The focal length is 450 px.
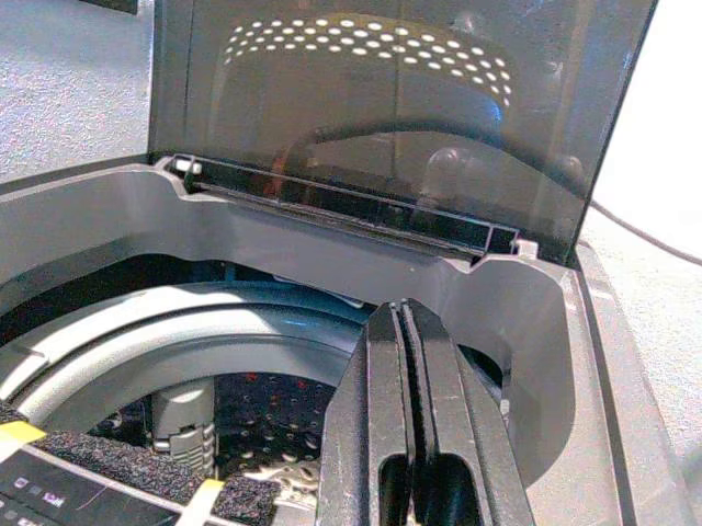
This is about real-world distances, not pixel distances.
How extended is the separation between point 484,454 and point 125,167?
469 millimetres

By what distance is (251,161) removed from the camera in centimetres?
45.6

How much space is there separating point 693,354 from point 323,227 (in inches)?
18.04

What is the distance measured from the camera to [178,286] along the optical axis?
1.585 feet

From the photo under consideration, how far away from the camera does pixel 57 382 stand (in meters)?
0.390

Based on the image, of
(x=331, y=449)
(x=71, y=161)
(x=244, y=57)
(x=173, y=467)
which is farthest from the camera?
(x=71, y=161)

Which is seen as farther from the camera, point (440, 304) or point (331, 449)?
point (440, 304)

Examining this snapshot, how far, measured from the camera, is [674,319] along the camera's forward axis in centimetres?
50.7

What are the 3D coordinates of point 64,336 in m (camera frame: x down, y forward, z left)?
(0.076, 0.408, 0.265)

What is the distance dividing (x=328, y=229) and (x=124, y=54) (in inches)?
16.32

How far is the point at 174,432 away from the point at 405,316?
1.725 ft

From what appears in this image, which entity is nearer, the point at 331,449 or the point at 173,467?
the point at 331,449

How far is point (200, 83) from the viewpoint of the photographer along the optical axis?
0.444 m

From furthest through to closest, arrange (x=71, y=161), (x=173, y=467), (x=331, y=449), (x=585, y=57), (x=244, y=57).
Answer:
1. (x=71, y=161)
2. (x=244, y=57)
3. (x=585, y=57)
4. (x=173, y=467)
5. (x=331, y=449)

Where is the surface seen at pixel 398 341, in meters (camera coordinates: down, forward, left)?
(0.017, 0.088, -0.009)

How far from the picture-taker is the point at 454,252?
0.384 m

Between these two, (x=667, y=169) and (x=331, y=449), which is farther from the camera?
(x=667, y=169)

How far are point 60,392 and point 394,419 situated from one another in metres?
0.426

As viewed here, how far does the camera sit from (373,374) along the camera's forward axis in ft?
0.258

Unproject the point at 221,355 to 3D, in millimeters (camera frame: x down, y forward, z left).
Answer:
(116, 511, 150)

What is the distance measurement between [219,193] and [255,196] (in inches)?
1.54

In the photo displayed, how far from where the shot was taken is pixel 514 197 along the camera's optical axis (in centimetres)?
37.2

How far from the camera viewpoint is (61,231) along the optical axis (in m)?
0.388
